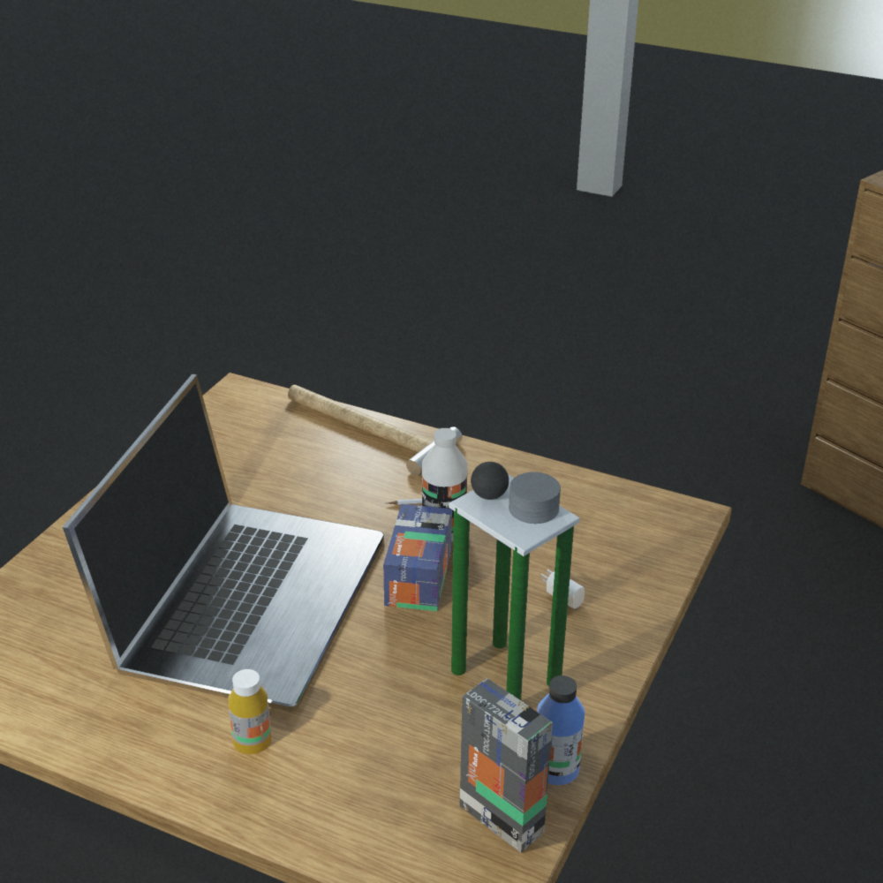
Q1. How far away from the viewer does the box @ <504, 764> sit? Measure in centimetres.
A1. Approx. 139 cm

Q2. how far apart the bottle @ <443, 472> and pixel <637, 810>
Measure in centimetres.
A2. Approx. 92 cm

Q3. What's the camera's distance to pixel <599, 811>? Measure in centimetres.
A3. Approx. 240 cm

Q4. What is the range offset of pixel <813, 486> behind the bottle @ <443, 472>? Measure in centimetres.
A4. Approx. 137 cm

Q5. I need the depth offset of pixel <782, 328> relative to pixel <445, 715>, please. Measure in centimetres.
A5. Approx. 225 cm

Q6. Please tell me the depth of pixel <637, 810> as seen from the camera. Measure in centimetres.
A6. Approx. 240 cm

Q7. How far off is pixel <564, 761> from whoever took this picture? Measure in centimetres.
A7. Approx. 150 cm

Q8. What is the true 3D distance from the box @ <504, 764> to pixel <782, 328>? Measure in centimetres.
A8. Approx. 272 cm

